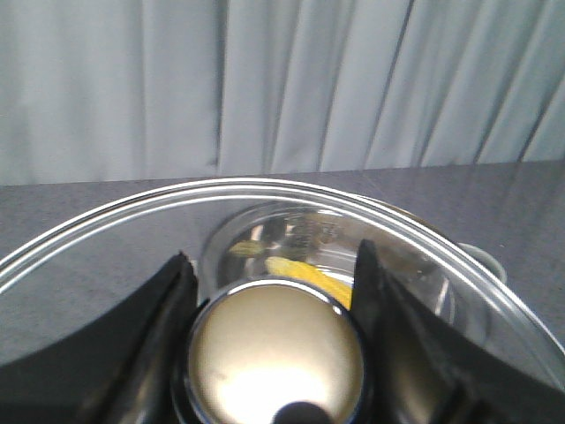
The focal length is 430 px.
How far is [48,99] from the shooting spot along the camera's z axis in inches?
24.00

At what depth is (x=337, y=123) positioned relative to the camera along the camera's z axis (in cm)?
76.3

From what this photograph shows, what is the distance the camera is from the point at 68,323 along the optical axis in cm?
44.2

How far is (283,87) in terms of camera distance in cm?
70.1

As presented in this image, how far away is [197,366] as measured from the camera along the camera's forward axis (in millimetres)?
90

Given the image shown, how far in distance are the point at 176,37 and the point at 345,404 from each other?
60.8 centimetres

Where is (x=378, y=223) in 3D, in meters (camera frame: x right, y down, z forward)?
(0.045, 0.015, 0.205)

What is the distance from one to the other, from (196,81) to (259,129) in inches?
5.16

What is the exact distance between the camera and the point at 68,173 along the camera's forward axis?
0.68 m

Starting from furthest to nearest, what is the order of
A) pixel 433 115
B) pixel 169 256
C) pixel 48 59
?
pixel 433 115 > pixel 48 59 > pixel 169 256

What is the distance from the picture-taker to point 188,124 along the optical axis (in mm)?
682

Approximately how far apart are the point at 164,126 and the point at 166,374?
61.9cm

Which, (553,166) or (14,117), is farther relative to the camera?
(553,166)

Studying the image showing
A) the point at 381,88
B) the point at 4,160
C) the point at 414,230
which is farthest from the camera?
the point at 381,88

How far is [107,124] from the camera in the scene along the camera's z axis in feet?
2.13

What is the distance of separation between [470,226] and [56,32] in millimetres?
662

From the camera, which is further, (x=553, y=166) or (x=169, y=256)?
(x=553, y=166)

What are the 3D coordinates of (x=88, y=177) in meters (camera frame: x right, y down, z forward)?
(-0.307, -0.024, 0.687)

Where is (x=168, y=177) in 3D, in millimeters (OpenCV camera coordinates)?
(-192, -26, 723)

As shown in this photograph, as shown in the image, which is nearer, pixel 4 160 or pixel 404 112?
pixel 4 160

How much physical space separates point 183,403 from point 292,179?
68.7 cm

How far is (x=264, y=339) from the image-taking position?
0.310ft

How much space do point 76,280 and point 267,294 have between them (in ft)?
1.51
